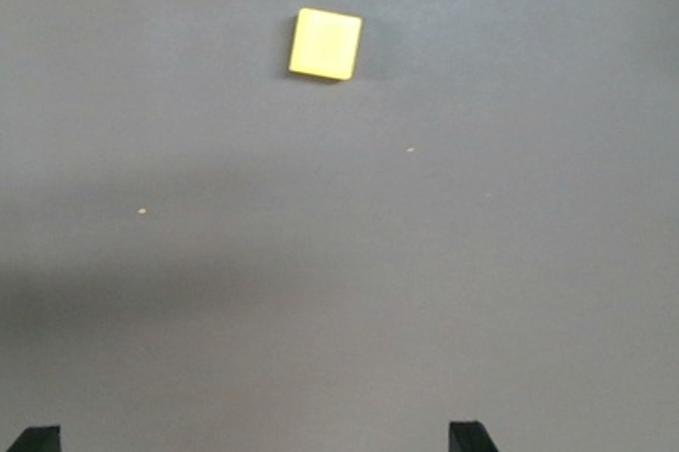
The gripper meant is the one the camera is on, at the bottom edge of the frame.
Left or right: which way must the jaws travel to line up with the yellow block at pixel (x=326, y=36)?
right
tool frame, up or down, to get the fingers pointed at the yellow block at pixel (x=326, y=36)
Up
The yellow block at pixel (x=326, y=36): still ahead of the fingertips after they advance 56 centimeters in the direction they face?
No
